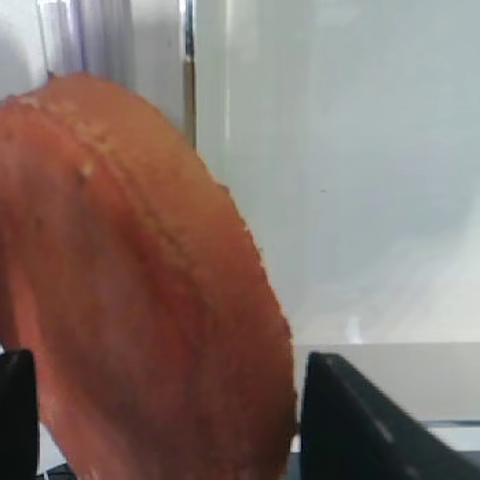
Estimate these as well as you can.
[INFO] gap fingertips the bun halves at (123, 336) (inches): 0.5
